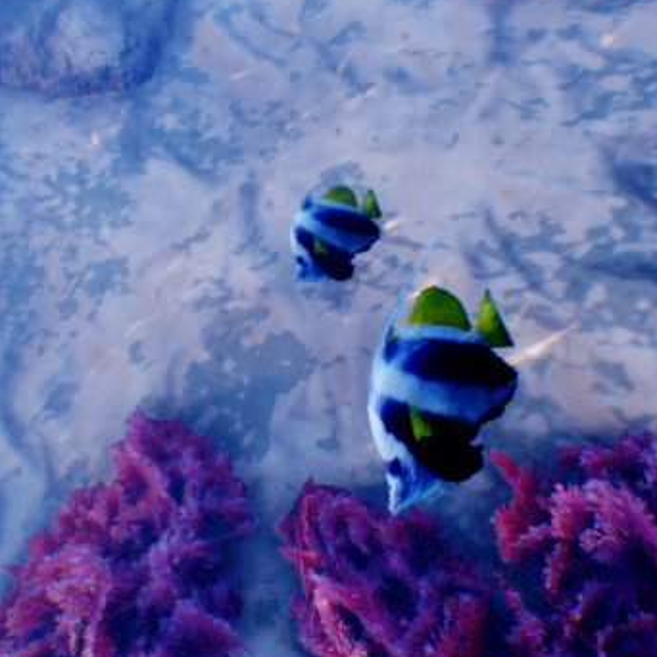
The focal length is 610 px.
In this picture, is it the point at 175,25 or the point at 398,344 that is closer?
the point at 398,344

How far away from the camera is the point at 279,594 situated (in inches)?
148

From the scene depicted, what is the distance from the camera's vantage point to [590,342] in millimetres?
3890

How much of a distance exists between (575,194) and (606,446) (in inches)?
75.4

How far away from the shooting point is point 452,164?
5123 millimetres

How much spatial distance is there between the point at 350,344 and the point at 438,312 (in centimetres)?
307

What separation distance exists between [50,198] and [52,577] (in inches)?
185

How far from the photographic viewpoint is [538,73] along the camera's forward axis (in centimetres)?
535

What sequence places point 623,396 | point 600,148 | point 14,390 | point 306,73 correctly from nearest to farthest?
point 623,396
point 600,148
point 14,390
point 306,73

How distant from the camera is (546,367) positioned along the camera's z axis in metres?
3.91

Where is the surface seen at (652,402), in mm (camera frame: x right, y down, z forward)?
(1831, 415, 3579)

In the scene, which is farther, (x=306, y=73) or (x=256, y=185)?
(x=306, y=73)

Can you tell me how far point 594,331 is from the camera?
3921 mm

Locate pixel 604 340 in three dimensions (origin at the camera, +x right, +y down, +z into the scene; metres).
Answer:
(1.69, 0.07, 3.87)

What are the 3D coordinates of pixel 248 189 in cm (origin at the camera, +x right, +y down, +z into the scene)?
(-79, -137, 594)

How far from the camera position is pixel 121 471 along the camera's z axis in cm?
422

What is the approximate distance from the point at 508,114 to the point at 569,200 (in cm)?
114

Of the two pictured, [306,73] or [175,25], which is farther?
[175,25]

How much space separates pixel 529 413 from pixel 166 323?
3.13m

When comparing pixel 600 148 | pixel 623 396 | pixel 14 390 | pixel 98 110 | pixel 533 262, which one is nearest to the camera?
pixel 623 396

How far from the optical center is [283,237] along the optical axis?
541cm

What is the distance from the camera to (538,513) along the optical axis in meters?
3.36

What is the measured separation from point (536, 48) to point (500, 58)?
315 millimetres
